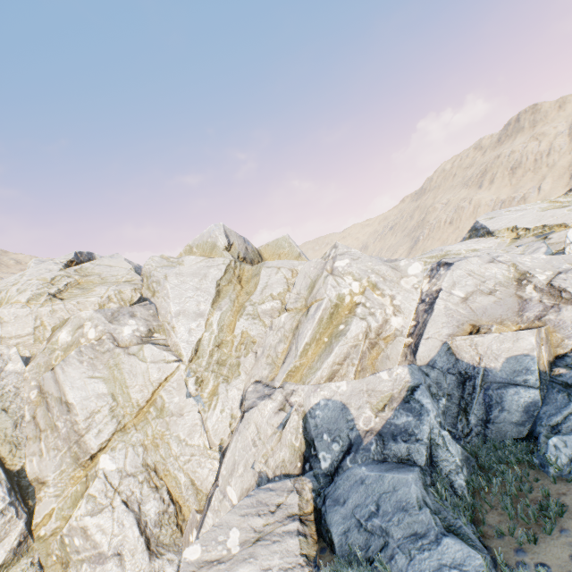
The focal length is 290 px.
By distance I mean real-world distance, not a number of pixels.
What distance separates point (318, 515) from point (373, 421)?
2798mm

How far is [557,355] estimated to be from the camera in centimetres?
873

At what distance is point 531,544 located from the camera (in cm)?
508

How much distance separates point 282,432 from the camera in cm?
1026

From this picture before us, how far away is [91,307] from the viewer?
1895 cm

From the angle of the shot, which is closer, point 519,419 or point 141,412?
point 519,419

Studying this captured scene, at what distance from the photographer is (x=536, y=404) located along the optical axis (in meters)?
7.88

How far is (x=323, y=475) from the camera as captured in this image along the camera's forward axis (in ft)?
26.9

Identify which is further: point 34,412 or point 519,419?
point 34,412

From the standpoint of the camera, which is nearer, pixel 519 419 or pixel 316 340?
pixel 519 419

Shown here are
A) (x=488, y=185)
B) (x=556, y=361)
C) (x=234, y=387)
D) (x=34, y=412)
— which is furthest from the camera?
(x=488, y=185)

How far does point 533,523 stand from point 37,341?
77.1 ft

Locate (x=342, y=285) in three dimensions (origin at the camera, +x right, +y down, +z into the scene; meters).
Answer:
(2.58, -0.02, 12.98)

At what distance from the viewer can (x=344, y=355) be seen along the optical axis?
36.7ft

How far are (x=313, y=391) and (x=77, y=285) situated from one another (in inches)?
779

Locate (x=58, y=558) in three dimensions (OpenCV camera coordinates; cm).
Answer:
(-1022, 1223, 1285)

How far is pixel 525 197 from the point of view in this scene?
5838 cm

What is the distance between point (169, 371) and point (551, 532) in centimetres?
1453

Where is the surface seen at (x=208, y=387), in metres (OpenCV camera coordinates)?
(-3.92, 5.14, 14.50)

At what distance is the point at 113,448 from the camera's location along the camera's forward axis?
1362 cm

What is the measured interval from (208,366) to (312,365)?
6.35 metres

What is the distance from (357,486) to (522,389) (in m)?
5.53

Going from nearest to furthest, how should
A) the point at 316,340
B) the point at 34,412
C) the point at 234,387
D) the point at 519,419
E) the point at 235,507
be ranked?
the point at 235,507, the point at 519,419, the point at 316,340, the point at 234,387, the point at 34,412
